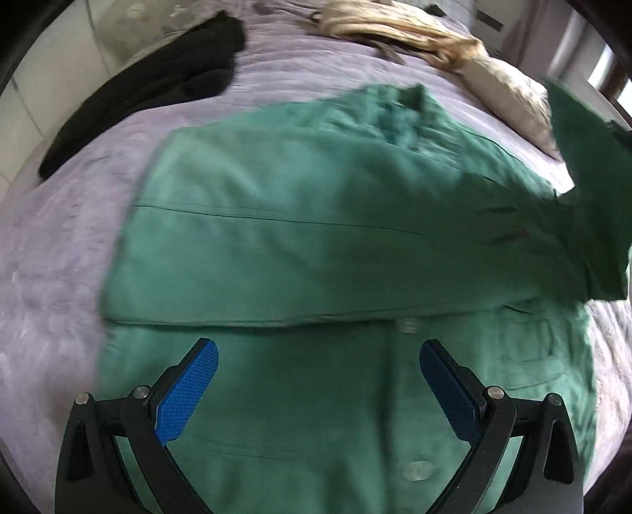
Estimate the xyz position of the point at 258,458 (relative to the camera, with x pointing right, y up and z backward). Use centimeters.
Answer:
(-3.7, -11.8, -11.5)

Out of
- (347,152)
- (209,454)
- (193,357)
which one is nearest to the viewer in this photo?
(193,357)

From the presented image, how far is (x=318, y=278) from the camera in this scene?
0.163m

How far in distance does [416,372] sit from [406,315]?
41 mm

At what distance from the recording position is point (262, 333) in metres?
0.152

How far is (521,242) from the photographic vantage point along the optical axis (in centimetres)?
18.3

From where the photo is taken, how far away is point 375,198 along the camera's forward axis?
0.187 m

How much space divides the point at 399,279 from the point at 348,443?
0.118m

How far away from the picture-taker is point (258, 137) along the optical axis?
20.0cm

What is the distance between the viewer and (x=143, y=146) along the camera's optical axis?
0.200 metres

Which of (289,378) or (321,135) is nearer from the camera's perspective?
(289,378)

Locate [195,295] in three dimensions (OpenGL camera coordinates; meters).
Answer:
(-0.079, -0.017, -0.144)

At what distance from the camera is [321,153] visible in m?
0.196

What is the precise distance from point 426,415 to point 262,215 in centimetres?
18.4

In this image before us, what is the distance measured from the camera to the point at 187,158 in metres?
0.182

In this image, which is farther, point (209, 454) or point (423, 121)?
point (423, 121)

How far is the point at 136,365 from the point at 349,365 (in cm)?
14.3

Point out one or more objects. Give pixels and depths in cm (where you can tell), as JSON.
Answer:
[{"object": "large green shirt", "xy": [316, 237], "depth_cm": 17.1}, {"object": "lilac bed cover", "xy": [59, 237]}, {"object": "black garment", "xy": [150, 91], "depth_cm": 22.1}]
